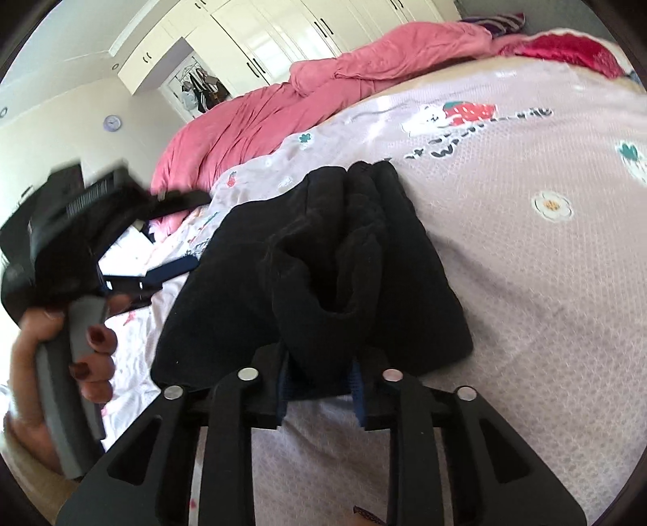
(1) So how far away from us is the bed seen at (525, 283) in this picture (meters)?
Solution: Roughly 0.097m.
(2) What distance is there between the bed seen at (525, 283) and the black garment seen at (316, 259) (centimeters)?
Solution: Looks like 11.1cm.
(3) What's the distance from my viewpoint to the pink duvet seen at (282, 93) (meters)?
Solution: The pink duvet seen at (282, 93) sits about 0.989m away.
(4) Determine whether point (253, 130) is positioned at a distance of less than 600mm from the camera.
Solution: no
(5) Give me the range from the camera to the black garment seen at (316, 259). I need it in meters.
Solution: Roughly 0.112m.
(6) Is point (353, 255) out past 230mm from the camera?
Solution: no
